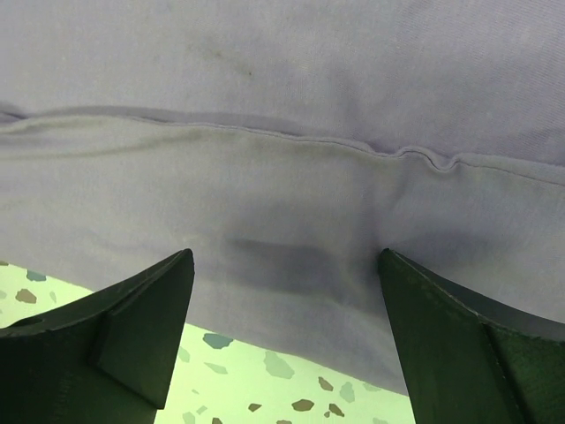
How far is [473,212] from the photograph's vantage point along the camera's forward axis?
132mm

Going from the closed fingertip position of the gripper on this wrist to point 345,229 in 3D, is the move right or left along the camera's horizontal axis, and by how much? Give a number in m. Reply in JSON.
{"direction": "right", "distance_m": 0.025}

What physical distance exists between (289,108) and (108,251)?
0.438 feet

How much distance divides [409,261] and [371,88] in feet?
0.214

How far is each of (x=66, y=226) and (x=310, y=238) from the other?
0.145 meters

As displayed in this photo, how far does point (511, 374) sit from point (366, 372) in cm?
11.8

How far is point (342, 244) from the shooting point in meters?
0.152

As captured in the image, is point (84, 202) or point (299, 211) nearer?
point (299, 211)

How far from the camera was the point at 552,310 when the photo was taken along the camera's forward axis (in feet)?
0.446

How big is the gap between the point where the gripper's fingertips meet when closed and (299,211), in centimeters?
2.2

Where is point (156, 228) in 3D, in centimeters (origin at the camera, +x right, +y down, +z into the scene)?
(-6.8, 0.6, 17.8)

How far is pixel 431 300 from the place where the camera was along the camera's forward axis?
0.097m

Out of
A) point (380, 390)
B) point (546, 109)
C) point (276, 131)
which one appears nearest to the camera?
point (546, 109)

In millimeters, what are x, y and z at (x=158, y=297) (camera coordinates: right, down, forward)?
(-42, 25, 110)

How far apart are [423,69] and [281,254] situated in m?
0.096

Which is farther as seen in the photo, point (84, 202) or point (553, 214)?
point (84, 202)

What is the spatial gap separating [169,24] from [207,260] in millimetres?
107

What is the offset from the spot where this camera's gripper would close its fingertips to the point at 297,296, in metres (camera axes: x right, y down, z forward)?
(0.005, 0.021, 0.021)

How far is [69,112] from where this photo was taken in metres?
0.169

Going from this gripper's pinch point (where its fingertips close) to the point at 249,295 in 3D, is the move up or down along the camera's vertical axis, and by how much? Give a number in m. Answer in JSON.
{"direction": "down", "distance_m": 0.022}

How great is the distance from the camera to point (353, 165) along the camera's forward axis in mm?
139

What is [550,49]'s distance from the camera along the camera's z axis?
11.0 centimetres

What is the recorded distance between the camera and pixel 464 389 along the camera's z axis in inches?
3.12

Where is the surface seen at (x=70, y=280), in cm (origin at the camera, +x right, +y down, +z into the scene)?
(-13.9, 4.0, 21.8)

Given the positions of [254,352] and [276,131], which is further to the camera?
[254,352]

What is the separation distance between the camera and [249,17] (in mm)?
132

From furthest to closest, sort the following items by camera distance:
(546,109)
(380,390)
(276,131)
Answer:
1. (380,390)
2. (276,131)
3. (546,109)
